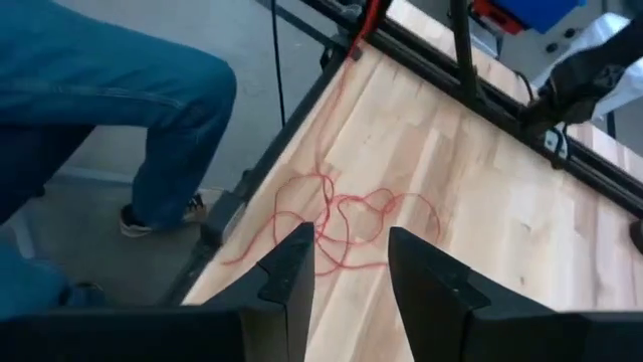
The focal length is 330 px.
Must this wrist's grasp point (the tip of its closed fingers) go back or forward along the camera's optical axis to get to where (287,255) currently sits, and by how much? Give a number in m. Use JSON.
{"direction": "back", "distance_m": 0.030}

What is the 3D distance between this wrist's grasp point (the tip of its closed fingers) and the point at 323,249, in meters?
0.300

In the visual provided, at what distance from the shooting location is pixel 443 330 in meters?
0.068

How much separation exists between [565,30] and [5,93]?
97.59 inches

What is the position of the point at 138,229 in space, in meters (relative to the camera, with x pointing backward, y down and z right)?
(-0.942, 0.137, -0.538)

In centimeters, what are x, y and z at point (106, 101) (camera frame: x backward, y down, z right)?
(-55.9, -14.1, -37.4)

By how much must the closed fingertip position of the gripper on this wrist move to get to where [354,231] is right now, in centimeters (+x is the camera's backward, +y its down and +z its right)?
(-31.6, 4.6, 3.0)

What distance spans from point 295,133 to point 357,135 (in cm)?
9.6

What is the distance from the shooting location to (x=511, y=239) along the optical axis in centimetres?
50.7

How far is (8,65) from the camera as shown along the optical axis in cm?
51.1

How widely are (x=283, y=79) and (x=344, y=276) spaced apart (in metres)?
1.221

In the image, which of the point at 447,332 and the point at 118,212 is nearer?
the point at 447,332

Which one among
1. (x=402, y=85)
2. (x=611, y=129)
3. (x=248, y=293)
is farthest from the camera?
(x=611, y=129)

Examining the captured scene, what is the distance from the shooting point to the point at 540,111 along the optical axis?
1.872 ft

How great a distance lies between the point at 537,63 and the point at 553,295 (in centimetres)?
205.5

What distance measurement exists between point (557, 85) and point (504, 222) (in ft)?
0.787

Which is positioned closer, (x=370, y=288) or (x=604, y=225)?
(x=370, y=288)

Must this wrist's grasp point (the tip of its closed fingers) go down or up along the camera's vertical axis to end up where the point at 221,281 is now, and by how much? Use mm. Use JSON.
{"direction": "down", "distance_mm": 88}

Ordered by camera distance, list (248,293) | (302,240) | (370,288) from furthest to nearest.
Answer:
(370,288) > (302,240) > (248,293)

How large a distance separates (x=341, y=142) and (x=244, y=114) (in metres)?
0.938

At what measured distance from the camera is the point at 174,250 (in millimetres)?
1010

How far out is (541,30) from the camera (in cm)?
169.2

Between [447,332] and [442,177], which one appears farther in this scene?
[442,177]

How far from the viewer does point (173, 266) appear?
991 millimetres

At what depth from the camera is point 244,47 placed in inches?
57.54

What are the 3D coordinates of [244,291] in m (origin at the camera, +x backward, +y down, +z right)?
(-0.062, 0.021, -0.015)

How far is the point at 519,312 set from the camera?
0.056m
